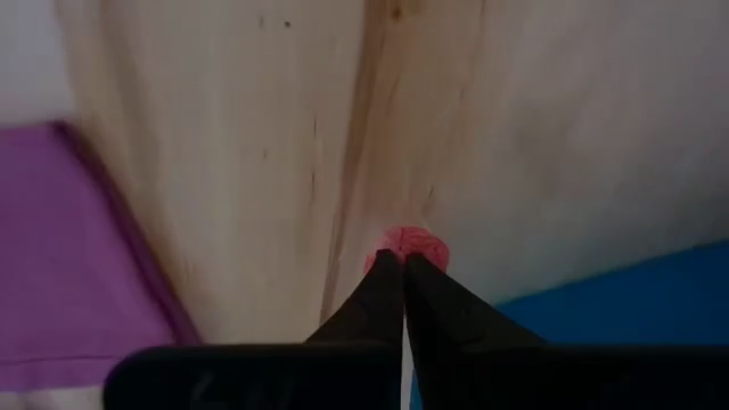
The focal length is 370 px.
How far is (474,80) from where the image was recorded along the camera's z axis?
114 millimetres

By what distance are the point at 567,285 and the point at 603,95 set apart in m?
0.073

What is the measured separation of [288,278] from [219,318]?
0.135 ft

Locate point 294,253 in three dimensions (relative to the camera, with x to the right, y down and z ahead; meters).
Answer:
(-0.029, 0.018, 0.146)

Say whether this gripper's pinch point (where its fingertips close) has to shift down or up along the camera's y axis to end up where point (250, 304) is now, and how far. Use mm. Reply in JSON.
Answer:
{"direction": "down", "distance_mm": 23}

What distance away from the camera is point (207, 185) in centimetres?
13.5

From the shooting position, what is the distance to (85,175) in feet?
0.427

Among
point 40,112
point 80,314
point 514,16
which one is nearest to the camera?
point 514,16

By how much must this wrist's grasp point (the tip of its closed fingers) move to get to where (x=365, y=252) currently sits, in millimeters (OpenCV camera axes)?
(-11, -2, 35)

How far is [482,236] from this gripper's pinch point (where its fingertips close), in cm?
4.5

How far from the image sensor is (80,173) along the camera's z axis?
0.129 metres

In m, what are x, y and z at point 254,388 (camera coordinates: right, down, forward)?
(-0.011, 0.018, 0.036)

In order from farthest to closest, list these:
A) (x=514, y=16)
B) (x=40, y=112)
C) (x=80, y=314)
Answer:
(x=80, y=314) > (x=40, y=112) > (x=514, y=16)

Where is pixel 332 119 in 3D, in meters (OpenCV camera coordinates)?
(-0.012, -0.030, 0.122)

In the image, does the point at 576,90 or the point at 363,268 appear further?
the point at 363,268

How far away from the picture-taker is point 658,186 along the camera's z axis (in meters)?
0.126

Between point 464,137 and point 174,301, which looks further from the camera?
point 174,301

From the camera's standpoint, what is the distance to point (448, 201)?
133 mm

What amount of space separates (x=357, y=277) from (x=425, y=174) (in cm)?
5.1

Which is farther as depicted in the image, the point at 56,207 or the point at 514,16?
the point at 56,207

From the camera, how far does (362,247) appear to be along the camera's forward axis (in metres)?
0.143

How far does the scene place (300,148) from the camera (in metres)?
0.127

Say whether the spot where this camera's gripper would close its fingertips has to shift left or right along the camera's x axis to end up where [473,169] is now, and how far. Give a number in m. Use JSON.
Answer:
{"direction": "right", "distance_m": 0.026}

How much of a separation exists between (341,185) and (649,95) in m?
0.102

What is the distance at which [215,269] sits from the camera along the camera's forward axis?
152 mm

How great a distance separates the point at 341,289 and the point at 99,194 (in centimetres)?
9.7

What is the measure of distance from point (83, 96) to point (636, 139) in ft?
0.604
